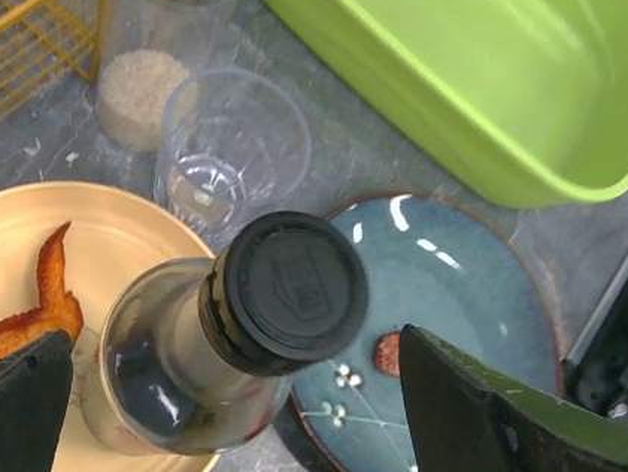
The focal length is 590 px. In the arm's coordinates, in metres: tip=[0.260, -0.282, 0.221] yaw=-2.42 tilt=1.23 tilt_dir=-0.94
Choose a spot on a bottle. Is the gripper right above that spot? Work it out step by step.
Bottle: at (205, 336)
Spot straight below the gripper: (232, 346)
Offset right in the picture ~ -0.012 m
Offset up in the picture ~ -0.003 m
Picture right, in the arm's axes = (cos(yaw), sin(yaw)) = (cos(-2.42), sin(-2.42)) = (-0.751, -0.661)
Picture up, in the arm's axes = (-sin(yaw), cos(yaw)) = (0.661, -0.751)
Move = offset right * picture right + offset up * picture up = -0.012 * (-0.751, -0.661) + (-0.003) * (0.661, -0.751) = (0.007, 0.010) m
Goal = tip + move = (0.260, -0.282) + (0.007, 0.010) = (0.267, -0.272) m
Length of the move = sqrt(0.007**2 + 0.010**2) = 0.012 m
Lined up (within 0.02 m)? 0.012 < 0.02, so yes
